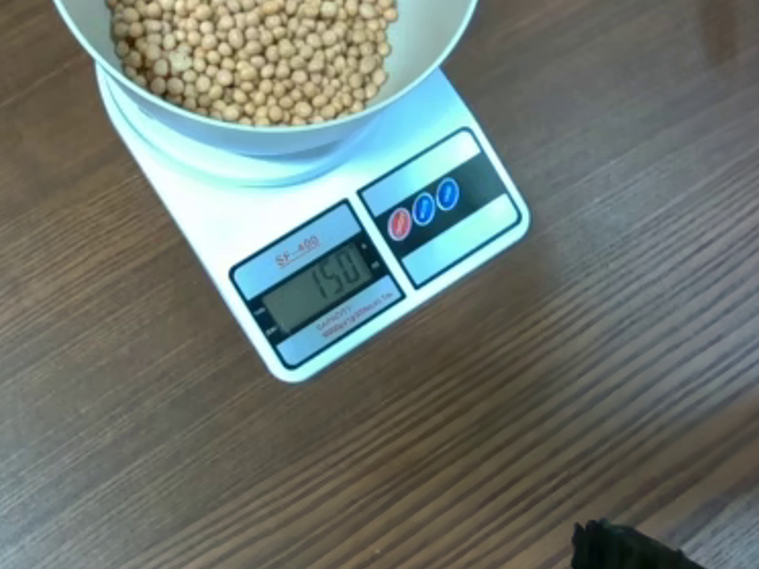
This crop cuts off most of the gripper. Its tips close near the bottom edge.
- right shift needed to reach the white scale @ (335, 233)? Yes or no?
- yes
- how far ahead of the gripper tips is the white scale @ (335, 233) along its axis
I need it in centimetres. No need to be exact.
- 23 centimetres
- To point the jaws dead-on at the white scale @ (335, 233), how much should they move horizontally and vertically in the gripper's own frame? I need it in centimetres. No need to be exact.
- right by 2 centimetres and down by 3 centimetres
